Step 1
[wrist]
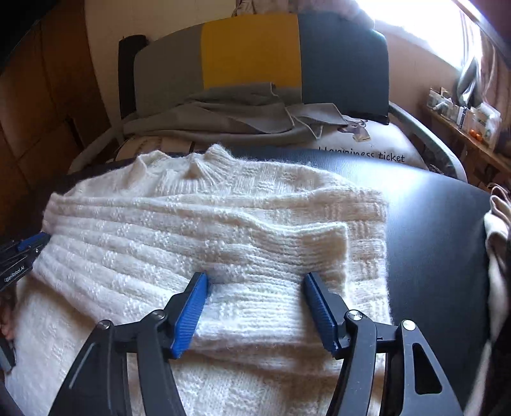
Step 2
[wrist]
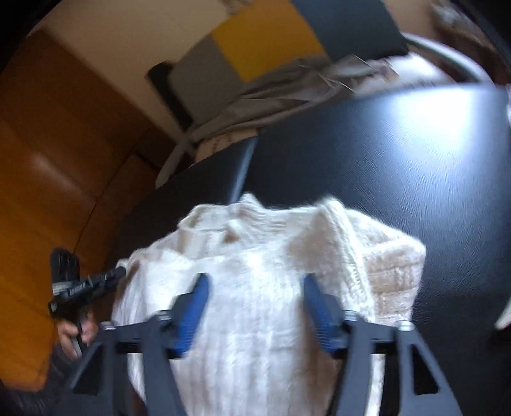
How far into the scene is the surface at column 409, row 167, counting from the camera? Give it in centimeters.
16.0
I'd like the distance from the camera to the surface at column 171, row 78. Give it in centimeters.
78.6
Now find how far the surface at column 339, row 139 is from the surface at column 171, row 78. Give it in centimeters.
103.5
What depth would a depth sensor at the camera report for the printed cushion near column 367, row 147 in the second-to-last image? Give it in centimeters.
44.7
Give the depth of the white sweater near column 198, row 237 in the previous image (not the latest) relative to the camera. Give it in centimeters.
14.3
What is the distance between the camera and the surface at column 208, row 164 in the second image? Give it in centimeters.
45.4
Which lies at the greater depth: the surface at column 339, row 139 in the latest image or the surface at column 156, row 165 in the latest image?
surface at column 156, row 165 in the latest image
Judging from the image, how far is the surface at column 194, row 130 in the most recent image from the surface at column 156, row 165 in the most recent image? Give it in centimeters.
51.8
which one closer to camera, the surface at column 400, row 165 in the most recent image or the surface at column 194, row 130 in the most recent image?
surface at column 400, row 165 in the most recent image
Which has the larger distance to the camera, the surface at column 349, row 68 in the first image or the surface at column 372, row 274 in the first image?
surface at column 349, row 68 in the first image
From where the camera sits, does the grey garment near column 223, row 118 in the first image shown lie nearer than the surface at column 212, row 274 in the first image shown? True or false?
False.
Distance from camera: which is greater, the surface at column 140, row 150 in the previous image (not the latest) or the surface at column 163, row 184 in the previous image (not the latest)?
surface at column 140, row 150 in the previous image (not the latest)
